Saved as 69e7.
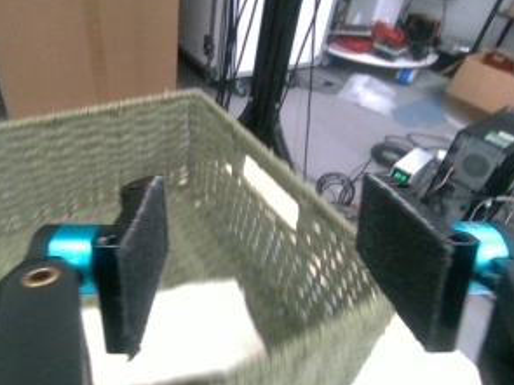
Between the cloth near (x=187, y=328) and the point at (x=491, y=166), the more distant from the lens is the point at (x=491, y=166).
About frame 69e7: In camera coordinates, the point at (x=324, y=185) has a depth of 155 centimetres.
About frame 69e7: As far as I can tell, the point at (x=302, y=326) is 30 centimetres from the camera.
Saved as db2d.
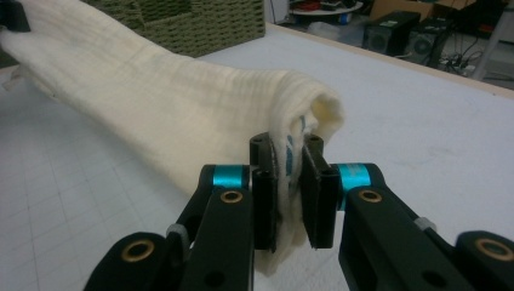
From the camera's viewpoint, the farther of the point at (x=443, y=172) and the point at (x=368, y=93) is the point at (x=368, y=93).
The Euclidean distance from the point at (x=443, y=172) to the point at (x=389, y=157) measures 4 centimetres.
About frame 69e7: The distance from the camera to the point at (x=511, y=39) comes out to 264 centimetres.
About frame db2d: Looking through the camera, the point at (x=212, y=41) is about 48 centimetres away.
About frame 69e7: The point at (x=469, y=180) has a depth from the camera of 137 centimetres.
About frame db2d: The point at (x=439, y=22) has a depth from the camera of 155 centimetres.
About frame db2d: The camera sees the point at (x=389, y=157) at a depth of 25 centimetres.
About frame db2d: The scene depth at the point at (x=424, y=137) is 27 centimetres.
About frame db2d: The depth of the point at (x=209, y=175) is 8 centimetres.
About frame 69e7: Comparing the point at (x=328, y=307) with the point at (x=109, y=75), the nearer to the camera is the point at (x=328, y=307).
